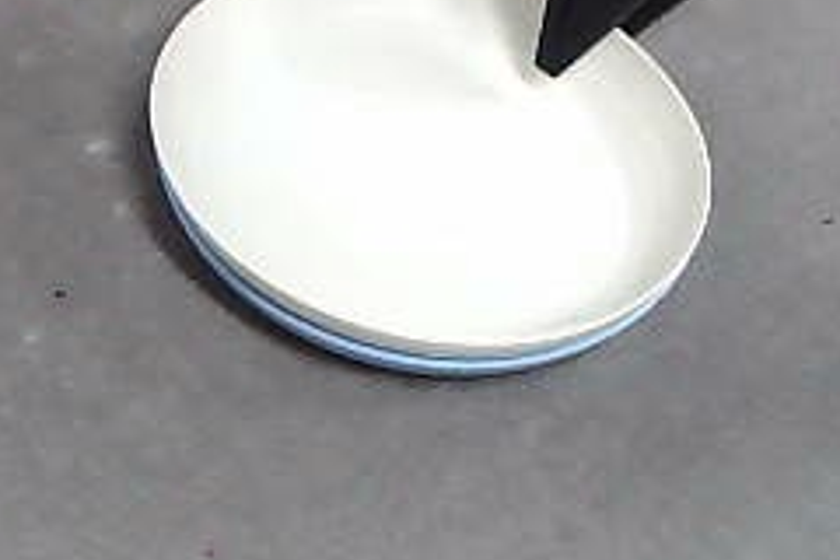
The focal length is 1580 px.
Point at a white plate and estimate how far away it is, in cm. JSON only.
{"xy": [365, 141], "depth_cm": 58.4}
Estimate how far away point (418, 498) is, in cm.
50.8
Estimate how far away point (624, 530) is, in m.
0.51
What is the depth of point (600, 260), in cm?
56.2
